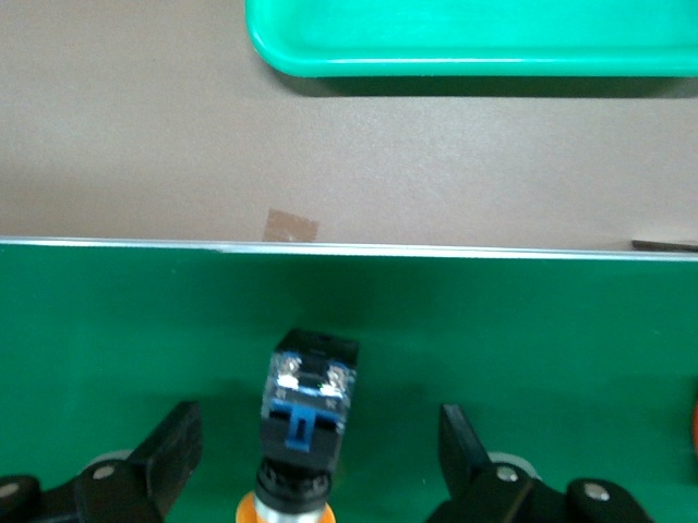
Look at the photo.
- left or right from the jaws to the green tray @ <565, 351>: right
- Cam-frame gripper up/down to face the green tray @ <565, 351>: up
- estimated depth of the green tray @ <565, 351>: 16 cm
